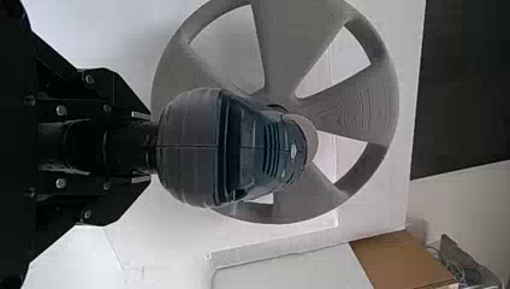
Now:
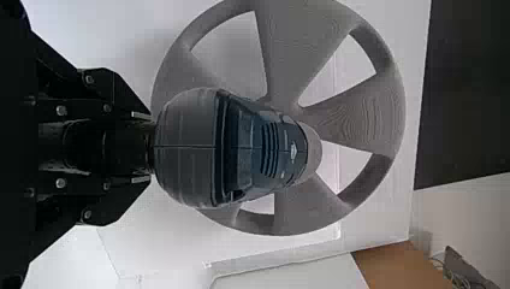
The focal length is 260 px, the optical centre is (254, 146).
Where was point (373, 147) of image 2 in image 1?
[368, 137]
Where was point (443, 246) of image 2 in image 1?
[439, 233]
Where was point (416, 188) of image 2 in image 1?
[413, 178]
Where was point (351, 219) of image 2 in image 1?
[349, 207]
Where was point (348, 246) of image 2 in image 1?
[346, 234]
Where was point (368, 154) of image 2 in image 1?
[364, 143]
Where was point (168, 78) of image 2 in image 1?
[168, 73]
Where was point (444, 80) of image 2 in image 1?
[439, 70]
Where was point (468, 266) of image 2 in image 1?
[463, 253]
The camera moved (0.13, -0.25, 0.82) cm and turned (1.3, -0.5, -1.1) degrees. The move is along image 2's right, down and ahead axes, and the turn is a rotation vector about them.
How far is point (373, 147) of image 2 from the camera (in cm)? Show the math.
Same point in image 1: (368, 137)
Lens distortion: small
Without the rotation = (368, 137) rotated by (-1.3, 0.5, 1.1) degrees = (371, 145)
Shift in x = 371 - 373 = -2 px, too small to triangulate
Depth ≈ 29.0 cm
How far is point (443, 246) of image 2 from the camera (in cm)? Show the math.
Same point in image 1: (439, 233)
Lens distortion: small
Without the rotation = (439, 233) rotated by (-1.3, 0.5, 1.1) degrees = (442, 244)
Shift in y = 244 - 246 = -2 px, too small to triangulate
Depth ≈ 141.7 cm
